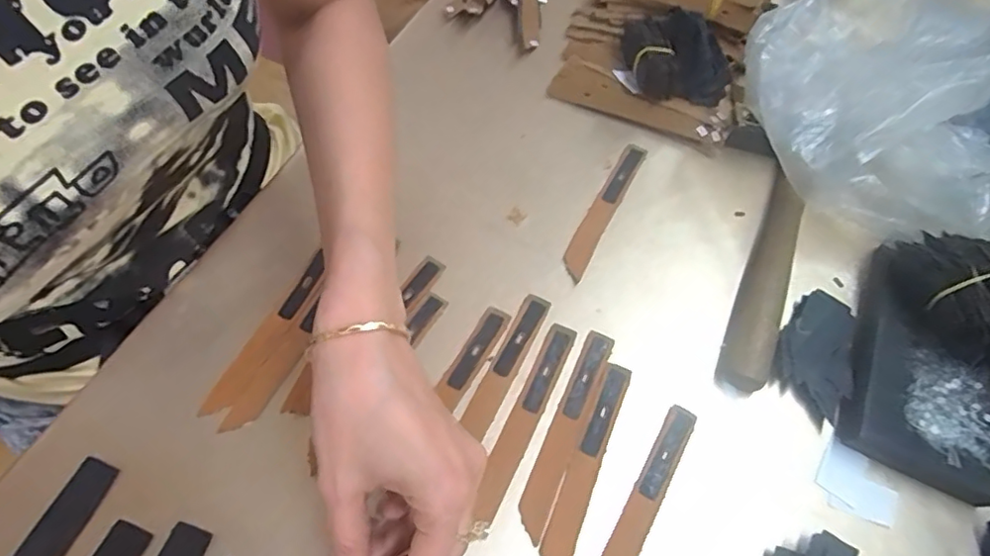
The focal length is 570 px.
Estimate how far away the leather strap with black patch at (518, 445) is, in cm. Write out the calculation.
Endpoints: (570, 329), (471, 539)
Physical span ~ 13.4 cm
Span in the image = sqrt((570 - 471)**2 + (539 - 329)**2) = 232 px
Distance = focal length * physical span / span in the image = 570 * 13.4 / 232 = 32.9 cm
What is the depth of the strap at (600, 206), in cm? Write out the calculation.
Endpoints: (635, 146), (568, 274)
Physical span ~ 10.3 cm
Span in the image = sqrt((635 - 568)**2 + (274 - 146)**2) = 144 px
Distance = focal length * physical span / span in the image = 570 * 10.3 / 144 = 40.8 cm
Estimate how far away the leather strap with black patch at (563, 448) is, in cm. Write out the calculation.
Endpoints: (600, 334), (525, 531)
Physical span ~ 12.1 cm
Span in the image = sqrt((600 - 525)**2 + (531 - 334)**2) = 211 px
Distance = focal length * physical span / span in the image = 570 * 12.1 / 211 = 32.7 cm
